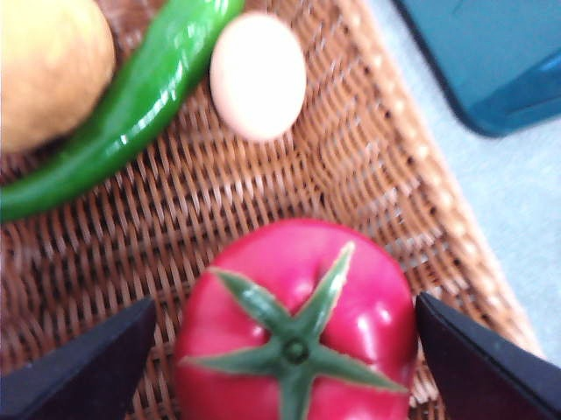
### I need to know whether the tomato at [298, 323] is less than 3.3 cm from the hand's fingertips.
Yes.

